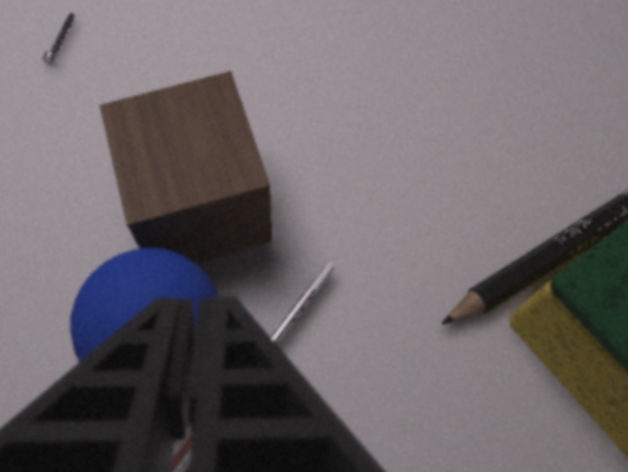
Operator: Tell me the sideways offset of the bolt relative to the end effector.
[a] 6 cm right
[b] 6 cm left
Robot: b
Operator: how much further does the gripper need to advance to be level with the pencil at (552, 252)
[a] 8 cm
[b] 12 cm
Robot: a
Operator: Tell me the end-effector-frame translation to pixel (487, 19).
[a] 10 cm right, 2 cm up and 16 cm forward
[b] 10 cm left, 2 cm up and 16 cm forward
Robot: a
Operator: Which way is the pencil at (552, 252) from the fingertips, left or right, and how far?
[a] 10 cm right
[b] 10 cm left
Robot: a
Operator: How far is the cube at (189, 168) beyond where the jaws currently end, along the gripper axis?
[a] 4 cm
[b] 7 cm
Robot: b
